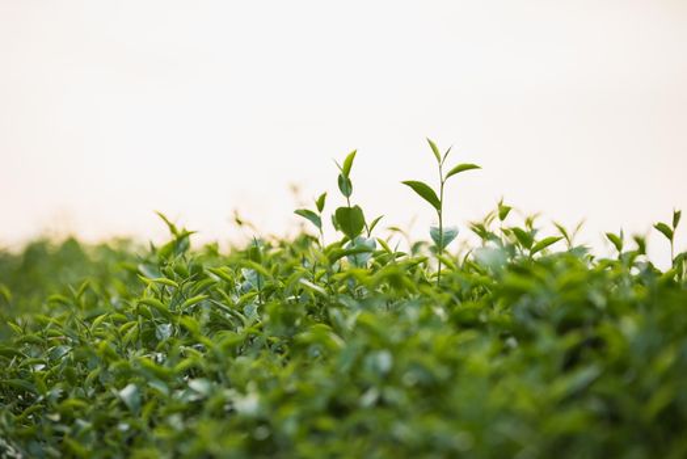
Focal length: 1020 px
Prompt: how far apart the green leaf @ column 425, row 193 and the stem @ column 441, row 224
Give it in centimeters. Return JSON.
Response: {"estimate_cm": 3.9}

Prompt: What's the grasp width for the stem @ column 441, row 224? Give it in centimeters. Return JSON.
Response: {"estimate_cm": 0.3}

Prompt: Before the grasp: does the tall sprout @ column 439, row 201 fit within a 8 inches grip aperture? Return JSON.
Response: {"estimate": true}

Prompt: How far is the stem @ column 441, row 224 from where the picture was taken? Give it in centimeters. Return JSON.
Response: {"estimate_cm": 108.4}

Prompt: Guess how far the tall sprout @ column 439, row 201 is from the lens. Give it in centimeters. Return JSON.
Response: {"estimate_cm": 107.2}

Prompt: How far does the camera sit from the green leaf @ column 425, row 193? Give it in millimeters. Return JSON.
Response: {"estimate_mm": 1073}

